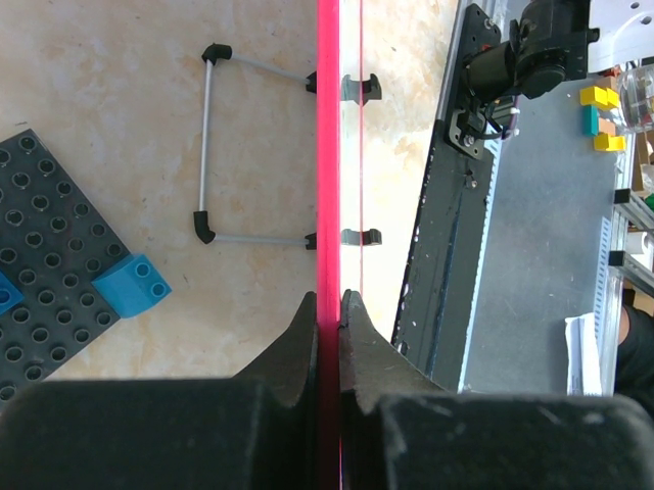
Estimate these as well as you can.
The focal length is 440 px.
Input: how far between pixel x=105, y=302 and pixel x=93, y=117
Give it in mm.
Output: Roughly 125 mm.
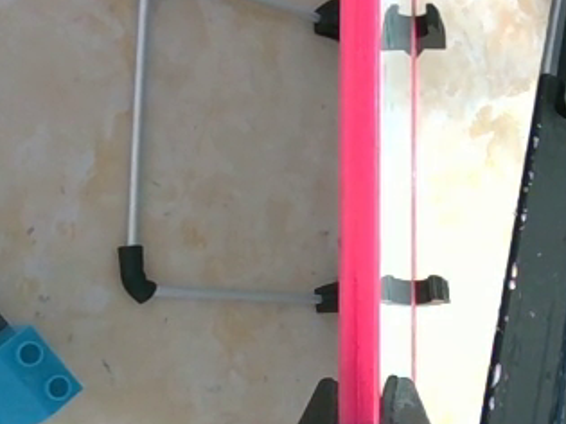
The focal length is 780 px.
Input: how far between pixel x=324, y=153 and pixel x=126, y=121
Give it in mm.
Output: Roughly 107 mm.
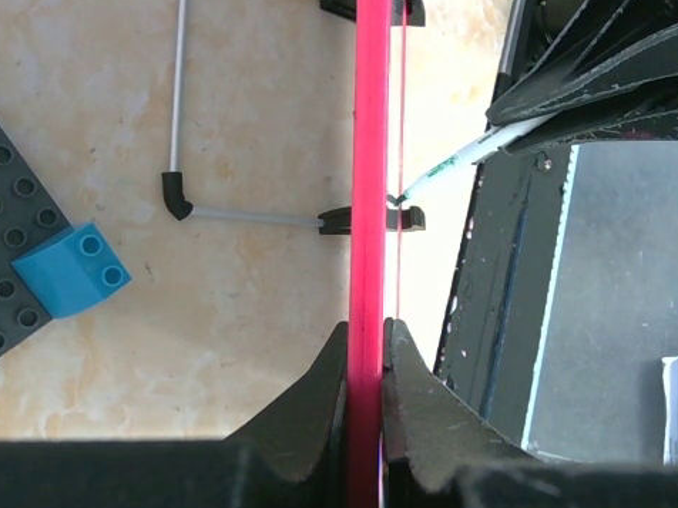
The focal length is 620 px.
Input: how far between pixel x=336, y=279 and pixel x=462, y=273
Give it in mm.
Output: Roughly 126 mm.
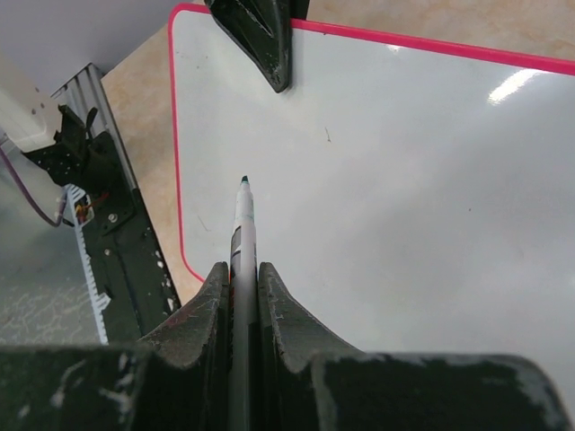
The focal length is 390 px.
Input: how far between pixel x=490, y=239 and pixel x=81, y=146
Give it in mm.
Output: Roughly 526 mm.
